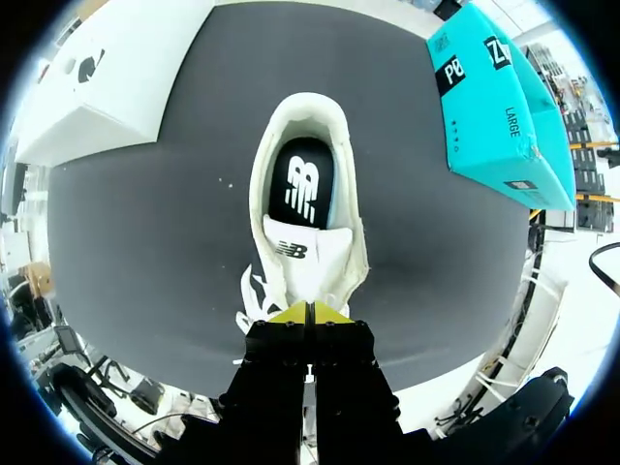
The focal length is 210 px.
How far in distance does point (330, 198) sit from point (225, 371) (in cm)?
28.2

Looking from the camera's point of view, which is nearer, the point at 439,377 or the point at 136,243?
the point at 136,243

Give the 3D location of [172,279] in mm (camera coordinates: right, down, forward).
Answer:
(-172, 65, 210)

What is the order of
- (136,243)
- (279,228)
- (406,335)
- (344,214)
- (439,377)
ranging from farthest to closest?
(439,377), (406,335), (136,243), (344,214), (279,228)

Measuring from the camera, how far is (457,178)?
252mm

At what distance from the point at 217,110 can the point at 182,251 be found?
17.4 centimetres

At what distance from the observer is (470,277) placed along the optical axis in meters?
0.27

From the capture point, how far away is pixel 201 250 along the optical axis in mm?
213

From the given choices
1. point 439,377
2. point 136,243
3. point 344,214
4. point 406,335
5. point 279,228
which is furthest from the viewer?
point 439,377

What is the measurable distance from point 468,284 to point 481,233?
92 mm

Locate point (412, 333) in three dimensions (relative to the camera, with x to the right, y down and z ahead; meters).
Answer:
(0.160, 0.166, 0.263)

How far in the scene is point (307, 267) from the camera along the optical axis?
120 mm

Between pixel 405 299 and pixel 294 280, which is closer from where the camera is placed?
pixel 294 280

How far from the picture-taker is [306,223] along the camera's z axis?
0.19 m

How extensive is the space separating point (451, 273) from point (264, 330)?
1.011ft

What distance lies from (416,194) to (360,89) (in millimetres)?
158

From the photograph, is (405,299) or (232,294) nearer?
(232,294)

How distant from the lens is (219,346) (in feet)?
0.74

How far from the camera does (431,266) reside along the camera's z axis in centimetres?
25.6

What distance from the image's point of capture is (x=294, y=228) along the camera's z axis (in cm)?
11.6

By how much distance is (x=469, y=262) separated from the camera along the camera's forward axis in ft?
0.88

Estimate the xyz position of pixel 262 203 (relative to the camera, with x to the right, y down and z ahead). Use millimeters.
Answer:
(-35, -17, 144)
